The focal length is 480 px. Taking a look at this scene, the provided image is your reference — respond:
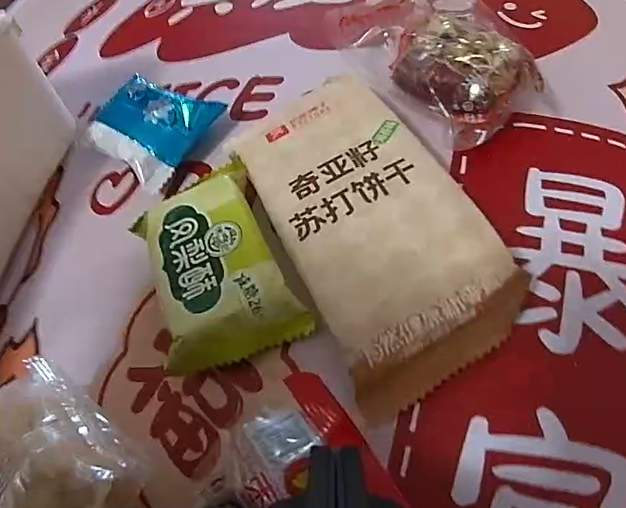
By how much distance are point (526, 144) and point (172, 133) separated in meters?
0.144

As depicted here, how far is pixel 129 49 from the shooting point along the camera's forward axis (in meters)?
0.287

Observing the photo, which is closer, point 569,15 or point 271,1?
point 569,15

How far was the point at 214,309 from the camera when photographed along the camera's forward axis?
0.142m

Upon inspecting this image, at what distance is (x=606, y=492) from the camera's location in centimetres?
10.1

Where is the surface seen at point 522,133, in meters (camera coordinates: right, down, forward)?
(0.080, -0.049, 0.169)

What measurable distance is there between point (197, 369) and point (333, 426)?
0.157 ft

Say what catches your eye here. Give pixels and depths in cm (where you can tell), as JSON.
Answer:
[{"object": "beige cracker packet", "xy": [385, 244], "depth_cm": 14.3}, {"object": "blue packet", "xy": [155, 127], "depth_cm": 19.8}, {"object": "green packet", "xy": [222, 275], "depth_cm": 14.8}, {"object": "clear-wrapped nut bar", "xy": [459, 61]}]

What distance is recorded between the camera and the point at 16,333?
7.31 inches

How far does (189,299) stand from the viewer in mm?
146

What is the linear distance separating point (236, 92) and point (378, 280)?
13.5cm

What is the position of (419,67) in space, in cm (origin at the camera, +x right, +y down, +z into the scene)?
(4.0, -7.4, 17.2)

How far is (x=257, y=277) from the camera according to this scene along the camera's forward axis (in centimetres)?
14.5

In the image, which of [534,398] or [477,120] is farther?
[477,120]

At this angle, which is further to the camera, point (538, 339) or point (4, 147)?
point (4, 147)

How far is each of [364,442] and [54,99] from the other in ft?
0.746

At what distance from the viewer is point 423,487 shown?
11.7 centimetres

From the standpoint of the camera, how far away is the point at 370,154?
16.1 centimetres
